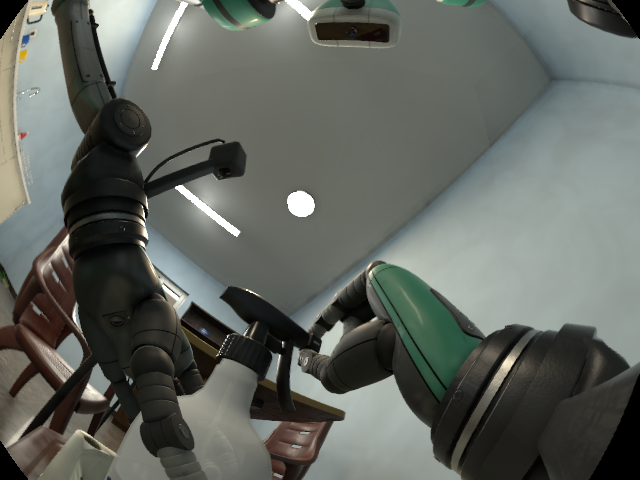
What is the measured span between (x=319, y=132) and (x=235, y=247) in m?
1.84

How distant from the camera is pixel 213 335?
2.81 metres

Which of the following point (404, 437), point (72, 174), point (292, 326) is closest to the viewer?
point (72, 174)

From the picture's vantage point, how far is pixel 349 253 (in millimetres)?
2534

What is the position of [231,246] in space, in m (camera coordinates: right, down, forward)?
(-1.187, 0.087, 2.897)

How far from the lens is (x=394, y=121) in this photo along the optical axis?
1679mm

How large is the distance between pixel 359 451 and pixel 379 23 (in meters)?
1.69

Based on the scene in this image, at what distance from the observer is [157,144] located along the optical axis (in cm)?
225.3

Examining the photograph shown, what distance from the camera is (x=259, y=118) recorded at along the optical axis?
1901 mm

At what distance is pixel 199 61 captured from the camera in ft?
5.29

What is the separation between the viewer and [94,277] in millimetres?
80

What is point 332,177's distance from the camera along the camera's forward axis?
209.4 cm

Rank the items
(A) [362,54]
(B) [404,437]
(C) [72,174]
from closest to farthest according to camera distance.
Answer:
(C) [72,174], (B) [404,437], (A) [362,54]

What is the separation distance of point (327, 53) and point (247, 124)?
1.01m

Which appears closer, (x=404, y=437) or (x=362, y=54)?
(x=404, y=437)

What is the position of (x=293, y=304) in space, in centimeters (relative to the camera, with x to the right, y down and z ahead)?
(-39.3, 95.6, 326.6)

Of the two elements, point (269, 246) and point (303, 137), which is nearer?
point (303, 137)

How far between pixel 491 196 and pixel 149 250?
4.25 meters

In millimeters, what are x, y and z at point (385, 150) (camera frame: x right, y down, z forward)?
(576, -787, 1840)

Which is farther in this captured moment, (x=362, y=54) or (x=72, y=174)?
(x=362, y=54)

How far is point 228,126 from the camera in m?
2.00

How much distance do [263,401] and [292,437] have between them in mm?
762

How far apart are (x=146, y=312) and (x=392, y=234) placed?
234.9 cm
